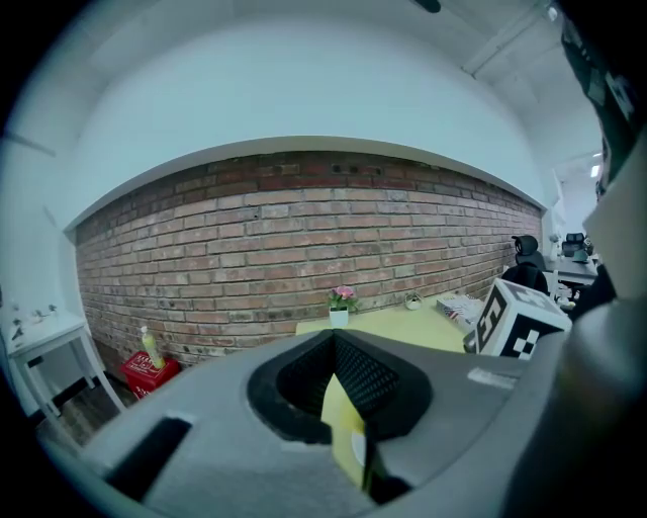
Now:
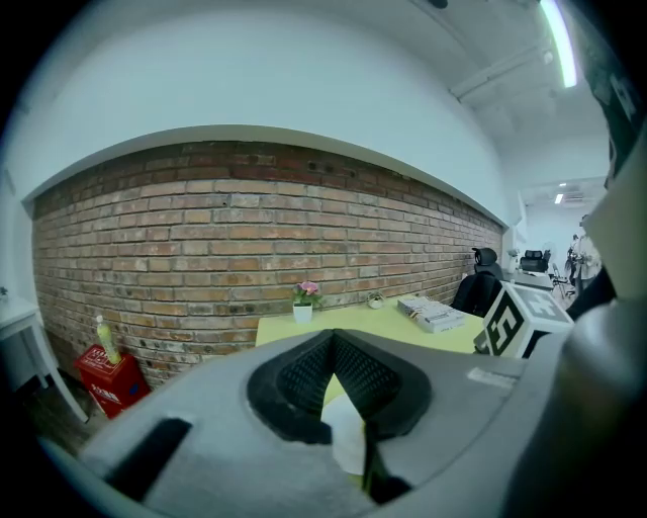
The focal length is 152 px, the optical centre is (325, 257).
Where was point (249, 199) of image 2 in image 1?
[278, 210]
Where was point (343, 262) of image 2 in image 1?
[377, 263]
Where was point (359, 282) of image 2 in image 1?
[395, 283]
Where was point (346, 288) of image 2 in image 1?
[381, 290]
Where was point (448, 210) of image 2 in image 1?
[483, 197]
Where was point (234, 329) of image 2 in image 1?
[273, 334]
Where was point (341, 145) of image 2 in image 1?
[362, 143]
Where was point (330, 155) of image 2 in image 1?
[352, 155]
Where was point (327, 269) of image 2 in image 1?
[360, 272]
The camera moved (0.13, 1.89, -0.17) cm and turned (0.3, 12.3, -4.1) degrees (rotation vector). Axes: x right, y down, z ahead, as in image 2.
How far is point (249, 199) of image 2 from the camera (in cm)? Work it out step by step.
Match in image 1: (278, 210)
Lens distortion: too large to triangulate
Depth ≈ 52.0 cm
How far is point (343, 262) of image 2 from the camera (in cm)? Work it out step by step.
Match in image 1: (377, 263)
Lens distortion: small
Without the rotation = (377, 263) rotated by (-0.3, -12.3, 4.1) degrees = (342, 266)
Parallax in y = 266 - 262 = 4 px, too small to triangulate
Depth ≈ 66.3 cm
